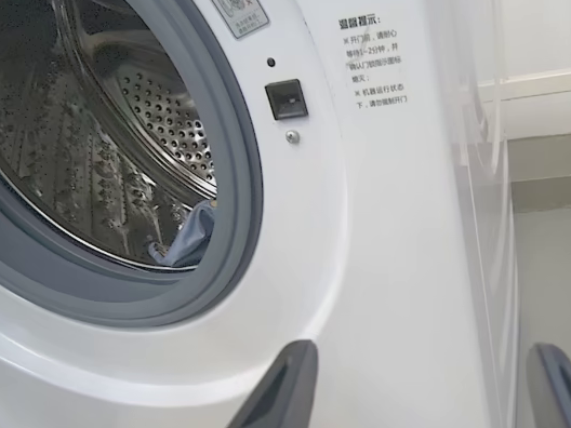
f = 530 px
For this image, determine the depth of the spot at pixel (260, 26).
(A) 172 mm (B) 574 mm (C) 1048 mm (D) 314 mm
D
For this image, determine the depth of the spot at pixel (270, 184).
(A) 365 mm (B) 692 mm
A
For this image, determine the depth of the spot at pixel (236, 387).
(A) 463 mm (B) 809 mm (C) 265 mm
A
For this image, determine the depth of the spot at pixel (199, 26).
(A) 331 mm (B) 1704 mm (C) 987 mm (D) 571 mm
A
